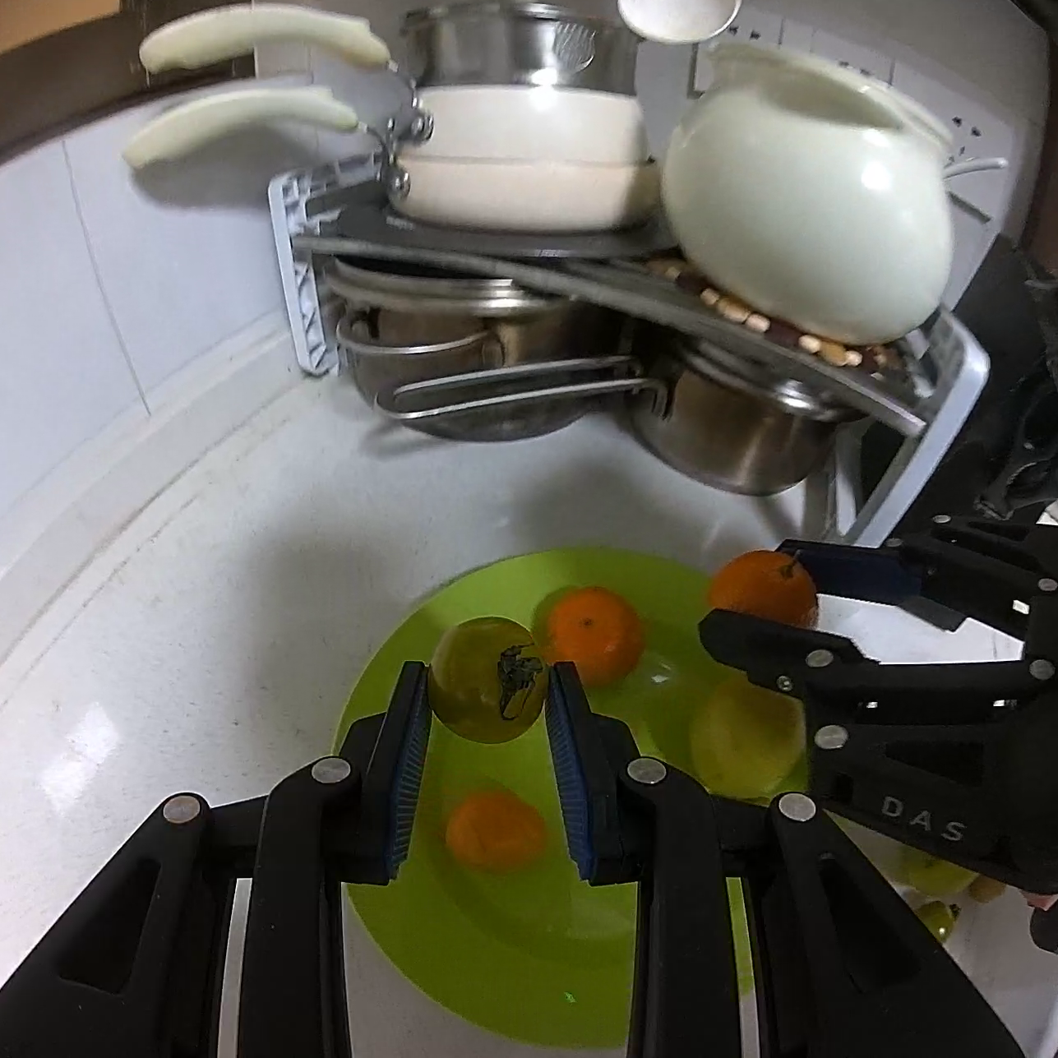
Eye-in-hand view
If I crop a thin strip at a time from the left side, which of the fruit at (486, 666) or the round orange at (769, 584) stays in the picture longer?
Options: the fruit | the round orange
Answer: the round orange
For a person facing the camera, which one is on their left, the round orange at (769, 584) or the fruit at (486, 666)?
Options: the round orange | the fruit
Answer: the round orange
